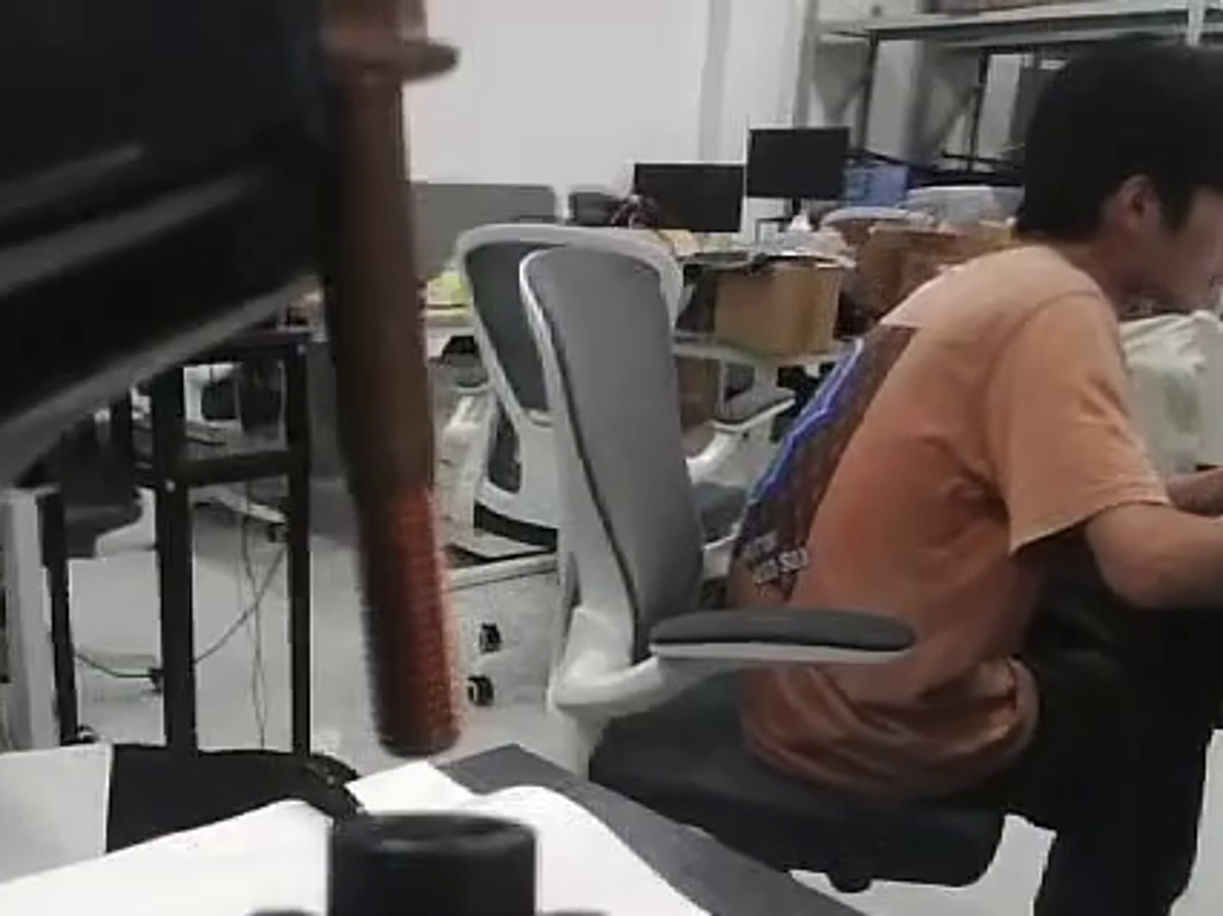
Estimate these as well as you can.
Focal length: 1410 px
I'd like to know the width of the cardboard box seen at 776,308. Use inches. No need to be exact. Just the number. 11
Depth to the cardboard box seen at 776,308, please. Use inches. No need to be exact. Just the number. 131
